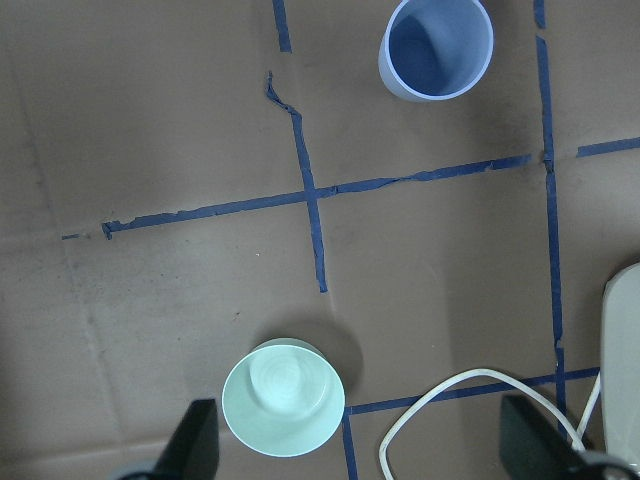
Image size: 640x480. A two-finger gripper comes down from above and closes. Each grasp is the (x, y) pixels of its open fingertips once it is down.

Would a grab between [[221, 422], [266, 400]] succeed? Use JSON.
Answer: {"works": true}

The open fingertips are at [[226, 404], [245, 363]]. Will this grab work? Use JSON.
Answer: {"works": false, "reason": "finger_hits_object"}

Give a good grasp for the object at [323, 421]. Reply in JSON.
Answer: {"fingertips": [[216, 385], [256, 388]]}

